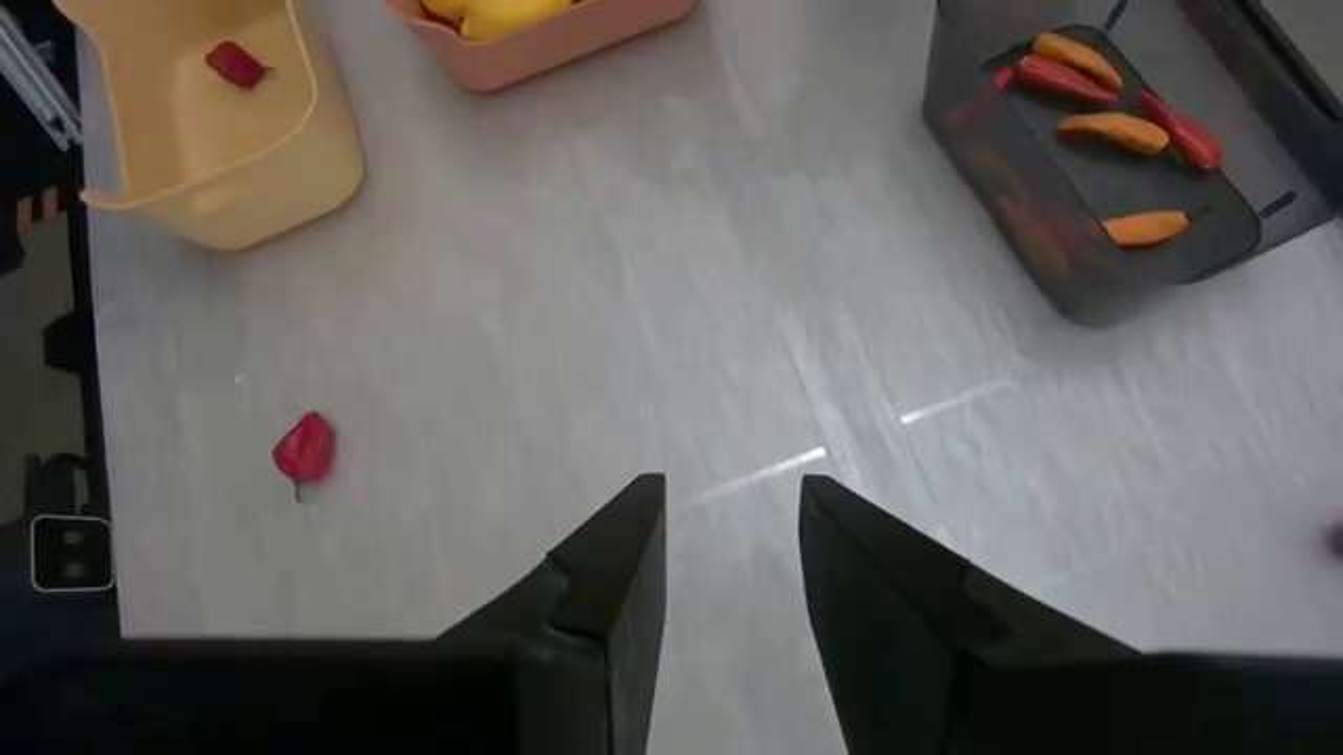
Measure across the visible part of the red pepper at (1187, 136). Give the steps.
Physical size ~ 5.9 cm
Opposite edges: (1143, 92), (1218, 168)
Size in the image = sqrt((1218 - 1143)**2 + (168 - 92)**2) = 107 px
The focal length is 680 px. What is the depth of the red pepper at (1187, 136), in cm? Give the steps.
Depth = focal length * physical size / size in the image = 680 * 5.9 / 107 = 37.5 cm
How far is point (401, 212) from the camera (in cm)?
43.8
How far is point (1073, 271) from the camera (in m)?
0.336
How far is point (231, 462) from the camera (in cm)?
40.4
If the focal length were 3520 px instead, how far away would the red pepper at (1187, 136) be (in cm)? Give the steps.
Depth = focal length * physical size / size in the image = 3520 * 5.9 / 107 = 194.1 cm
